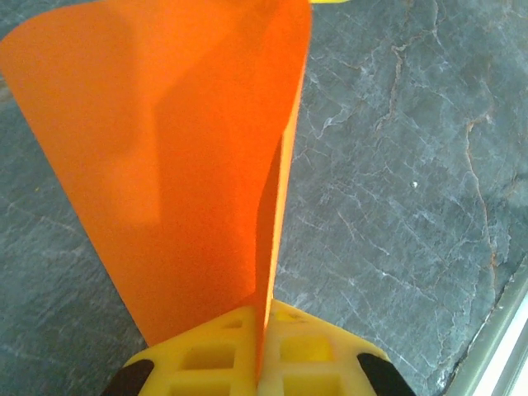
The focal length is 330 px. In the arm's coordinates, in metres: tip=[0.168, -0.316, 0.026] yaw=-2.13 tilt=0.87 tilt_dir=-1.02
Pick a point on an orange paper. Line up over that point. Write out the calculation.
Orange paper: at (160, 103)
Going straight down, the gripper lands at: (240, 316)
Offset right in the image ≈ -0.034 m
Offset up in the image ≈ 0.069 m
Image right, in the arm's axes = (cos(yaw), sin(yaw)) = (cos(-2.13), sin(-2.13)) = (-0.531, -0.848)
Image up, in the arm's axes = (-sin(yaw), cos(yaw)) = (0.848, -0.531)
Move = offset right × image right + offset up × image up = -0.034 × (-0.531, -0.848) + 0.069 × (0.848, -0.531) = (0.077, -0.008) m
Target = tip + move = (0.168, -0.316) + (0.077, -0.008) = (0.245, -0.324) m
Length of the move = √(0.077² + (-0.008)²) = 0.077 m
Lined up before moving (within 0.02 m)? 0.077 ≥ 0.02, so no
